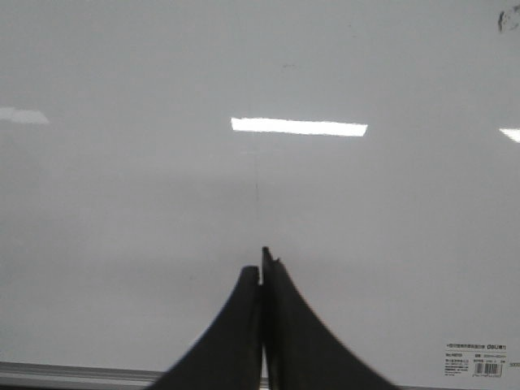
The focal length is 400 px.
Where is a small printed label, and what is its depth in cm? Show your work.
Location: (478, 357)
Edge pixels: (444, 359), (505, 361)
Size in the image = sqrt((505 - 444)**2 + (361 - 359)**2) = 61 px
Real size ~ 5.0 cm
Depth = focal length * real size / size in the image = 400 * 5.0 / 61 = 32.8 cm
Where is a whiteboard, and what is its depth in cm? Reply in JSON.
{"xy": [123, 204], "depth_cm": 31.9}
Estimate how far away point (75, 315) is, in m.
0.332
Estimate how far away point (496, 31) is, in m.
0.296
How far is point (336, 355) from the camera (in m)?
0.070
